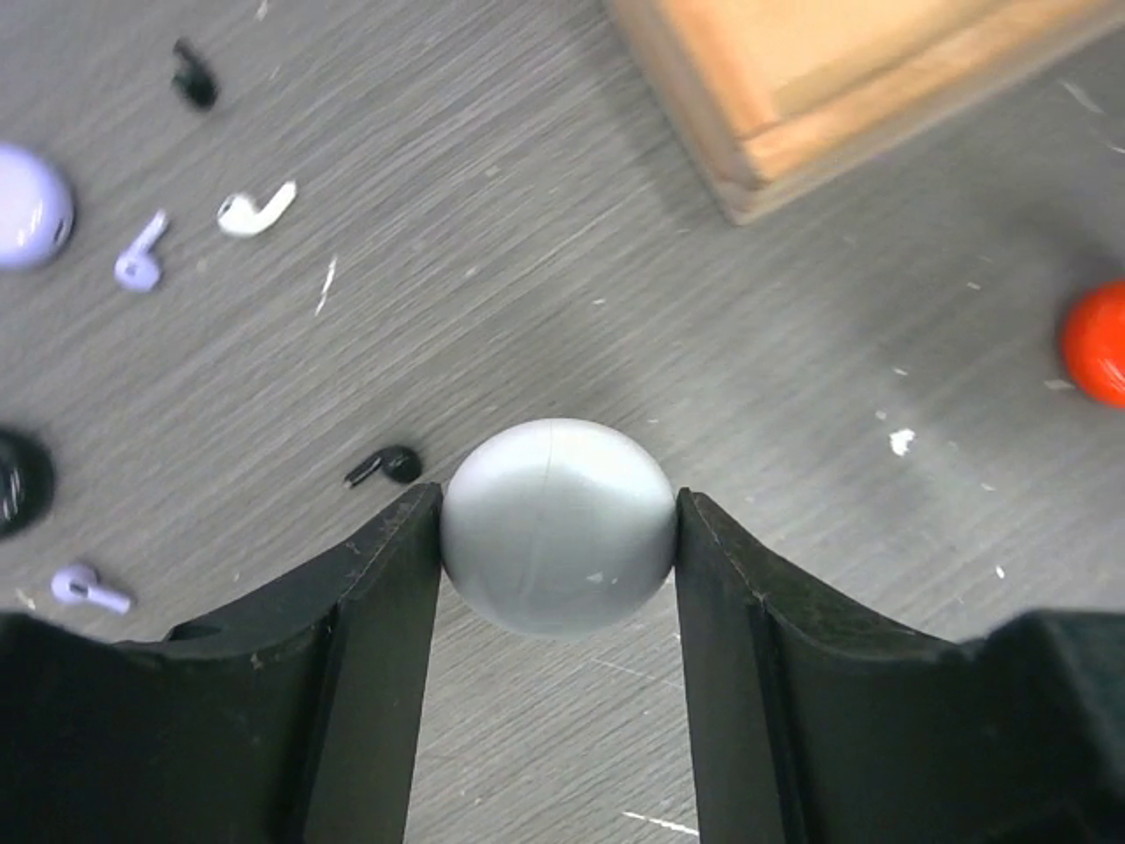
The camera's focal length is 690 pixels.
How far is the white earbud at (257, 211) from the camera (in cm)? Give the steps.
Real span: about 3.0 cm
Edge pixels: (216, 222), (290, 204)
Span in pixels = sqrt((290 - 216)^2 + (222 - 204)^2) = 76 px
Depth = focal length * real span / span in pixels = 690 * 3.0 / 76 = 27.2 cm
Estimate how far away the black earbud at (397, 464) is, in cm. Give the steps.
Real span: about 2.6 cm
Edge pixels: (355, 466), (420, 464)
Span in pixels = sqrt((420 - 355)^2 + (466 - 464)^2) = 65 px
Depth = focal length * real span / span in pixels = 690 * 2.6 / 65 = 27.6 cm
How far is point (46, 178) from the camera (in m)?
0.278
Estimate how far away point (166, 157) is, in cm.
29.1
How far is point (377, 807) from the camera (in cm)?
9.7
